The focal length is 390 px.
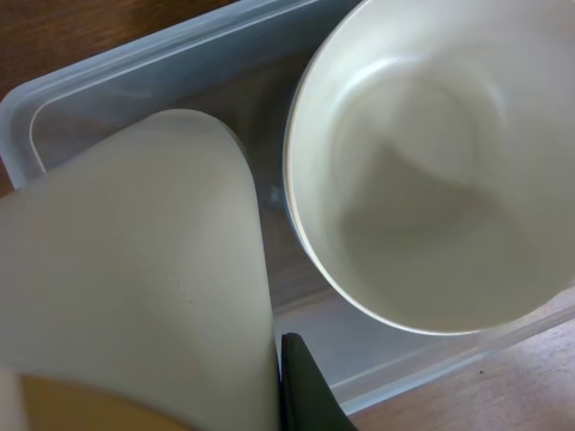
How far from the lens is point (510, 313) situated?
192 mm

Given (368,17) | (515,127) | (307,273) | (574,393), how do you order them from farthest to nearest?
1. (574,393)
2. (307,273)
3. (515,127)
4. (368,17)

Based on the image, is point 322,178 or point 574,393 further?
point 574,393

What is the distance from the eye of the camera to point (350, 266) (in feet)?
0.702

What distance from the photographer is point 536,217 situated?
0.217 m

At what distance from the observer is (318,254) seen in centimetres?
18.4

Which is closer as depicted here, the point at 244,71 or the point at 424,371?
the point at 424,371

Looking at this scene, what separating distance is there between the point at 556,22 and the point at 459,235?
0.117m

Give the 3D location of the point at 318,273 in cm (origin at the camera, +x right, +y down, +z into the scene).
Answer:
(2.1, 4.1, 27.5)

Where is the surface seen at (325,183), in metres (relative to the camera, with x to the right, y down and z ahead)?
(0.022, -0.018, 0.227)

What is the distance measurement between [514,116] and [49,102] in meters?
0.234

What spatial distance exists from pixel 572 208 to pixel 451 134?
0.248 feet

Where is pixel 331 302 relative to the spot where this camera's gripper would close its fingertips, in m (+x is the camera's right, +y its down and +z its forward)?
(0.034, 0.029, 0.186)

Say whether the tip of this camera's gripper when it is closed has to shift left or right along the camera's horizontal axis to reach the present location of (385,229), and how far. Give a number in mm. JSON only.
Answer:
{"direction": "right", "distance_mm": 63}

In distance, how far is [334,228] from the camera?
22.7cm

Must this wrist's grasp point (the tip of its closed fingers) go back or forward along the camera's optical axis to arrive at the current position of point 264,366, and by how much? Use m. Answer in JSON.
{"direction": "back", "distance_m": 0.020}

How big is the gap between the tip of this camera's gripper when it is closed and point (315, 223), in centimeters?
11.6

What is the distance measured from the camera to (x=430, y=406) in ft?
1.029

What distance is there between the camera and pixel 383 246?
23.6cm

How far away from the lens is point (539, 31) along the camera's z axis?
191 millimetres

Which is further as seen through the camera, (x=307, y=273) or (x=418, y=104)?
(x=307, y=273)

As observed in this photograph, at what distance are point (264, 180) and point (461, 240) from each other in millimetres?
128

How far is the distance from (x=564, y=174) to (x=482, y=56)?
77mm

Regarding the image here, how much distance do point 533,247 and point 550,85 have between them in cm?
8.6

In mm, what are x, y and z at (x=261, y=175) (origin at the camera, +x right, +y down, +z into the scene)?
(-17, -26, 256)

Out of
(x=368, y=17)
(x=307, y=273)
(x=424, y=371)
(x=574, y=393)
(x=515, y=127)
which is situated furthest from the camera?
(x=574, y=393)

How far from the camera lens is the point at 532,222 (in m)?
0.218
